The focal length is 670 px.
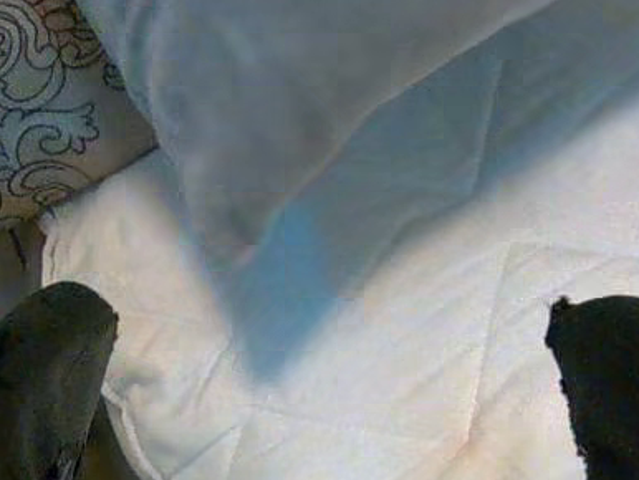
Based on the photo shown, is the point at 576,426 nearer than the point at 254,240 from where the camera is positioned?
Yes

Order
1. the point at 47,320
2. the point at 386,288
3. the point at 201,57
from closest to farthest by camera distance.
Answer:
the point at 47,320, the point at 201,57, the point at 386,288

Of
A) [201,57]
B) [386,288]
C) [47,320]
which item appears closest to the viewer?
[47,320]

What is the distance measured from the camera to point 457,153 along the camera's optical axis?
0.310 m

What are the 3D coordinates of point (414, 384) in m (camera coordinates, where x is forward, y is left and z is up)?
(0.261, -0.036, -0.056)

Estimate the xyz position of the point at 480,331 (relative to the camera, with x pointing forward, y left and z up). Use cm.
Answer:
(27.1, -6.3, -3.7)

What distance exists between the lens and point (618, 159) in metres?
0.313

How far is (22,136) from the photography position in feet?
1.044

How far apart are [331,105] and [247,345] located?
113mm

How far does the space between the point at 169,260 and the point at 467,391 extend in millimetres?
141

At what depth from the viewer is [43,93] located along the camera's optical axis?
1.038 ft

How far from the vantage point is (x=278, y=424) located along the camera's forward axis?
0.264m

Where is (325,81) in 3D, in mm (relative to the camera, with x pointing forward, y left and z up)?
(211, -1, 48)

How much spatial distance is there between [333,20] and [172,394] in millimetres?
167

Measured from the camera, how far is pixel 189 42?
20.9 cm

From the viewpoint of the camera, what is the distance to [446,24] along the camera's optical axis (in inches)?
8.35

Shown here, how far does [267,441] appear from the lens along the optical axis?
263 mm

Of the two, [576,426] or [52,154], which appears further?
[52,154]

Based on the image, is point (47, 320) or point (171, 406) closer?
point (47, 320)

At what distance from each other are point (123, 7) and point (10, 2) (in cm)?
11.8

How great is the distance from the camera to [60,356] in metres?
0.082

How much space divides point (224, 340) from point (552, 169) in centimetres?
16.3

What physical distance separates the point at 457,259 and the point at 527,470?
90 mm
